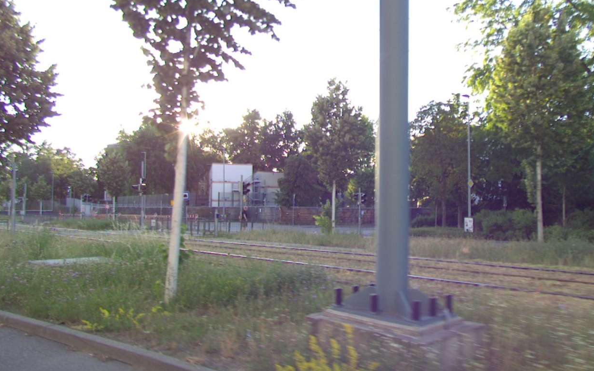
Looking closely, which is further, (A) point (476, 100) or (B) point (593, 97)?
(A) point (476, 100)

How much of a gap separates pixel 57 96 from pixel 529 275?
13323 millimetres

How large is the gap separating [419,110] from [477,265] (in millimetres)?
22730

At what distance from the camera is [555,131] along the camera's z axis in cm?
1392

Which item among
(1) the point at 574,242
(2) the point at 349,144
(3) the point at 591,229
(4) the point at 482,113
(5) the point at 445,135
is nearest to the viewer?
(1) the point at 574,242

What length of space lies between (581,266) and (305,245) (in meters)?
10.5

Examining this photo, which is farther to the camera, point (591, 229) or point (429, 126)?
point (429, 126)

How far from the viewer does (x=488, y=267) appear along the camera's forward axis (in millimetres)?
10698

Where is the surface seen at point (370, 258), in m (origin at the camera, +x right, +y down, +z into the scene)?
(2.08, 1.98, 13.12)

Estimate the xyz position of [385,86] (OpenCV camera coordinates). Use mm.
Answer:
(851, -911, 4509)

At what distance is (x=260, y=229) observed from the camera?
25397mm

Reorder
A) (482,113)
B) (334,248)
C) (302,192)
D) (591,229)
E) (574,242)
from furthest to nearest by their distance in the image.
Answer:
(302,192) → (482,113) → (591,229) → (334,248) → (574,242)

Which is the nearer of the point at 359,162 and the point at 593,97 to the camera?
the point at 593,97

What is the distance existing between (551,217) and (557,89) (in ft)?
104

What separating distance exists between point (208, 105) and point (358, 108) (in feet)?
51.5

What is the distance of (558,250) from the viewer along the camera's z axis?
11450 mm

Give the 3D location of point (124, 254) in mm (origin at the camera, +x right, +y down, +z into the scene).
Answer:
(-3627, 1434, 10640)

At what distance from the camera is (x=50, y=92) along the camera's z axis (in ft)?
47.5

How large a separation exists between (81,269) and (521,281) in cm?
788

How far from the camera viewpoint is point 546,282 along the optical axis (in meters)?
8.30

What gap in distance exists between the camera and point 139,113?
6907 mm

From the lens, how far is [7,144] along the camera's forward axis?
14333 millimetres

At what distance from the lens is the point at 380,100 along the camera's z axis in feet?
14.9
